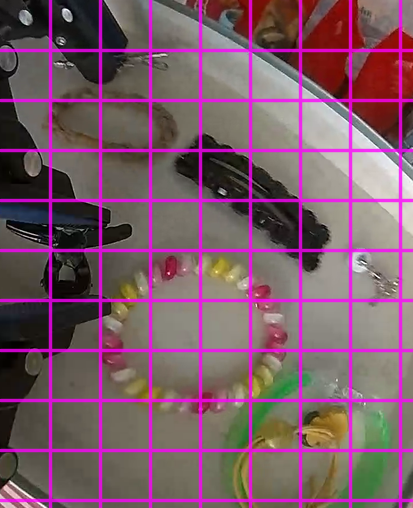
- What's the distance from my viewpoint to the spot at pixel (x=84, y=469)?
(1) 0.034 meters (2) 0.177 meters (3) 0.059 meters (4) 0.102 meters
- 4
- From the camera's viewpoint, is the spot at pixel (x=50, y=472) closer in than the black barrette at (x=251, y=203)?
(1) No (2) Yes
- 2
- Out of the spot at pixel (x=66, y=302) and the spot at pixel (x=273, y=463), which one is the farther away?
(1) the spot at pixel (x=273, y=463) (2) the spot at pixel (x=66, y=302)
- 1
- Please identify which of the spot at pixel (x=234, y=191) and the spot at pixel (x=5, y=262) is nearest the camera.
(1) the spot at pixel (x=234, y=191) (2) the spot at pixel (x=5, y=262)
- 2
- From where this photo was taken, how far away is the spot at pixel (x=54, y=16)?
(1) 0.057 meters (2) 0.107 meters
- 2
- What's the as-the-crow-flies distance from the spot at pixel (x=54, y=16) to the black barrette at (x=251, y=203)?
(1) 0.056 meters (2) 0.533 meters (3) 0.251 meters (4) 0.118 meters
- 4
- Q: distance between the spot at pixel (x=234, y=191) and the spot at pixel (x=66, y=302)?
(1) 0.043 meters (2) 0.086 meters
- 2
